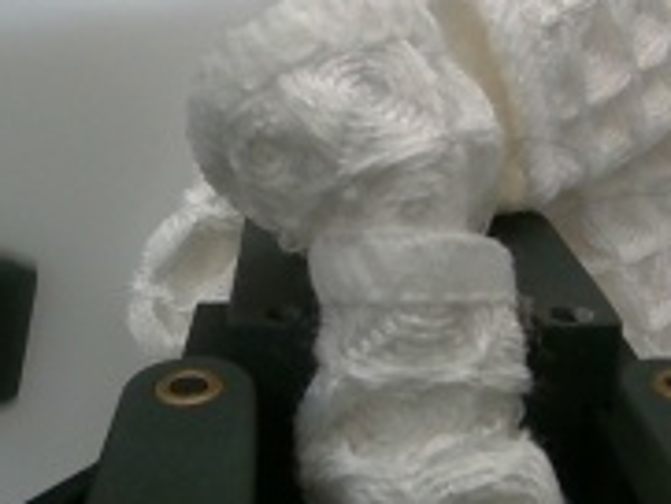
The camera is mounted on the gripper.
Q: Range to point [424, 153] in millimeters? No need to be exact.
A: About 71 mm.
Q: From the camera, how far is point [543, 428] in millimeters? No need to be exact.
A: About 78 mm.
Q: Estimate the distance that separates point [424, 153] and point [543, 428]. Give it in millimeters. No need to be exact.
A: About 29 mm.
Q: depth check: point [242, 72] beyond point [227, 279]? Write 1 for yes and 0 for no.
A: 0
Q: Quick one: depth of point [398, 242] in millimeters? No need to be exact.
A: About 71 mm.
